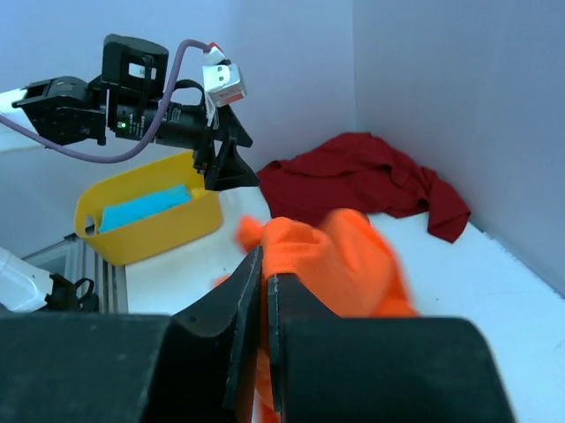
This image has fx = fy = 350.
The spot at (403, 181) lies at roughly seventy-seven centimetres from the camera.
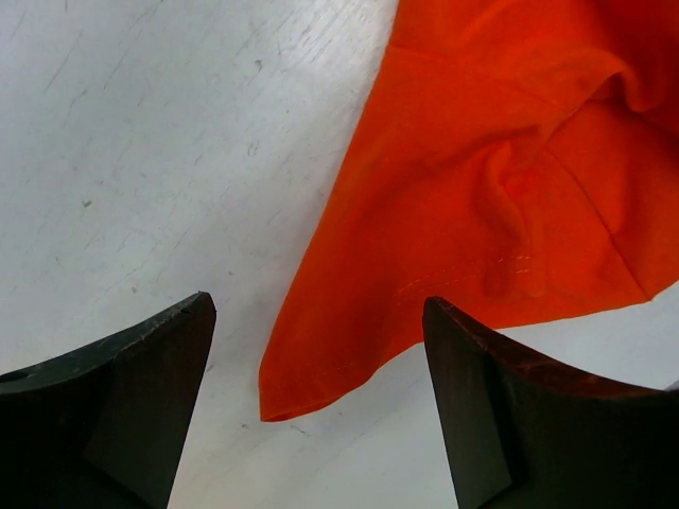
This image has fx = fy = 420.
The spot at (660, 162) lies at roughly fifteen centimetres from the camera.
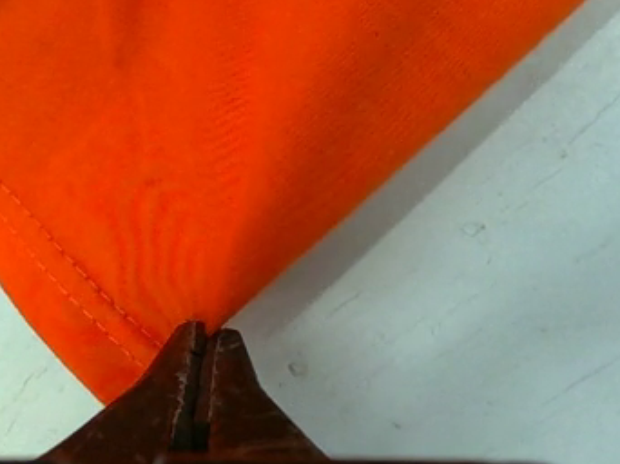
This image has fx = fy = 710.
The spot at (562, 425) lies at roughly sixteen centimetres from the camera.
